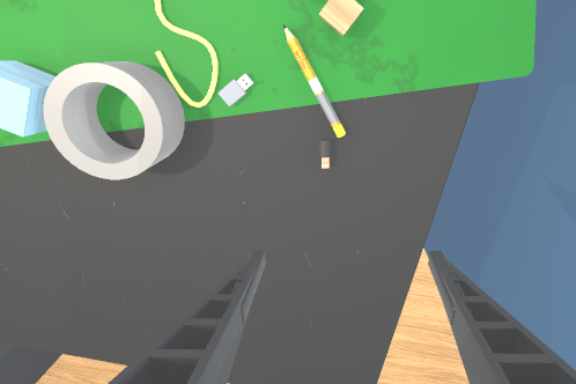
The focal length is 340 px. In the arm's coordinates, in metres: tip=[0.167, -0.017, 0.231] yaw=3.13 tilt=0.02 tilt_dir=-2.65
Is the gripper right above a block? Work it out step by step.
Block: at (340, 12)
Where the gripper would land: (341, 145)
Offset right in the picture ≈ 0.000 m
Offset up in the picture ≈ 0.129 m
Picture right, in the arm's axes = (cos(yaw), sin(yaw)) = (cos(3.13), sin(3.13)) = (-1.000, 0.012)
Picture up, in the arm's axes = (-sin(yaw), cos(yaw)) = (-0.012, -1.000)
Move = offset right · picture right + offset up · picture up = 0.000 · (-1.000, 0.012) + 0.129 · (-0.012, -1.000) = (-0.002, -0.129) m
New position = tip + move = (0.167, -0.017) + (-0.002, -0.129) = (0.165, -0.146) m
Length of the move = √((-0.002)² + (-0.129)²) = 0.129 m
Lined up (within 0.02 m)? 0.129 ≥ 0.02, so no
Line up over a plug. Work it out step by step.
Plug: at (325, 153)
Where the gripper would land: (341, 145)
Offset right in the picture ≈ -0.017 m
Offset up in the picture ≈ -0.005 m
Picture right, in the arm's axes = (cos(yaw), sin(yaw)) = (cos(3.13), sin(3.13)) = (-1.000, 0.012)
Picture up, in the arm's axes = (-sin(yaw), cos(yaw)) = (-0.012, -1.000)
Move = offset right · picture right + offset up · picture up = -0.017 · (-1.000, 0.012) + (-0.005) · (-0.012, -1.000) = (0.017, 0.005) m
New position = tip + move = (0.167, -0.017) + (0.017, 0.005) = (0.184, -0.012) m
Length of the move = √(0.017² + 0.005²) = 0.018 m
Lined up before the move (within 0.02 m)? 0.018 < 0.02, so yes
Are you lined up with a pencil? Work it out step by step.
Pencil: at (314, 82)
Where the gripper would land: (341, 145)
Offset right in the picture ≈ -0.027 m
Offset up in the picture ≈ 0.067 m
Picture right, in the arm's axes = (cos(yaw), sin(yaw)) = (cos(3.13), sin(3.13)) = (-1.000, 0.012)
Picture up, in the arm's axes = (-sin(yaw), cos(yaw)) = (-0.012, -1.000)
Move = offset right · picture right + offset up · picture up = -0.027 · (-1.000, 0.012) + 0.067 · (-0.012, -1.000) = (0.026, -0.067) m
New position = tip + move = (0.167, -0.017) + (0.026, -0.067) = (0.193, -0.084) m
Length of the move = √(0.026² + (-0.067)²) = 0.072 m
Lined up (within 0.02 m)? 0.072 ≥ 0.02, so no
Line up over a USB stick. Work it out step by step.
USB stick: at (235, 89)
Where the gripper would land: (341, 145)
Offset right in the picture ≈ -0.106 m
Offset up in the picture ≈ 0.062 m
Picture right, in the arm's axes = (cos(yaw), sin(yaw)) = (cos(3.13), sin(3.13)) = (-1.000, 0.012)
Picture up, in the arm's axes = (-sin(yaw), cos(yaw)) = (-0.012, -1.000)
Move = offset right · picture right + offset up · picture up = -0.106 · (-1.000, 0.012) + 0.062 · (-0.012, -1.000) = (0.105, -0.063) m
New position = tip + move = (0.167, -0.017) + (0.105, -0.063) = (0.272, -0.080) m
Length of the move = √(0.105² + (-0.063)²) = 0.122 m
Lined up before the move (within 0.02 m)? 0.122 ≥ 0.02, so no
